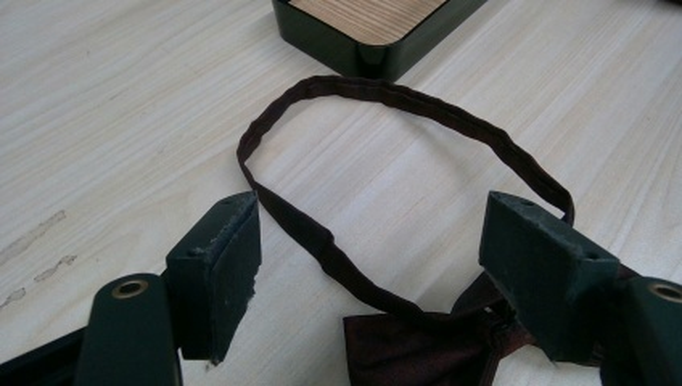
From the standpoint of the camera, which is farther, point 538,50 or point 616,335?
point 538,50

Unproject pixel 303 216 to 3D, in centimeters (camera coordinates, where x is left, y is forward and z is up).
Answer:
(1.8, 16.7, -1.1)

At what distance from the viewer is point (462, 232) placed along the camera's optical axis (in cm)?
16.6

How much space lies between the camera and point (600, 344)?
69 mm

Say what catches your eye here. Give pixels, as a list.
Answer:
- dark bow tie [419, 351]

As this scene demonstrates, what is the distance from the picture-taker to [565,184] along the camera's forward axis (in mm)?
177

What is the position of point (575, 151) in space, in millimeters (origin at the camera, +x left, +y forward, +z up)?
(-126, 187, 22)

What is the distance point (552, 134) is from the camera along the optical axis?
7.58 inches

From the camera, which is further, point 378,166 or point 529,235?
point 378,166

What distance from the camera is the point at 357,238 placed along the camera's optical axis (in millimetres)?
165

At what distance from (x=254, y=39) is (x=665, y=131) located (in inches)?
9.91

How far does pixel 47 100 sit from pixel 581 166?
31.1 cm

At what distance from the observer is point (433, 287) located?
15.3 centimetres

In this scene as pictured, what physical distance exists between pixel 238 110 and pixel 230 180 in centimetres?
4.9

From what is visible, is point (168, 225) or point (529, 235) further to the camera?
point (168, 225)

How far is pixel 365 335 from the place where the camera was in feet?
0.459

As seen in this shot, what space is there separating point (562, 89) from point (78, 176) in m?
0.280

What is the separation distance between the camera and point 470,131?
18.8cm
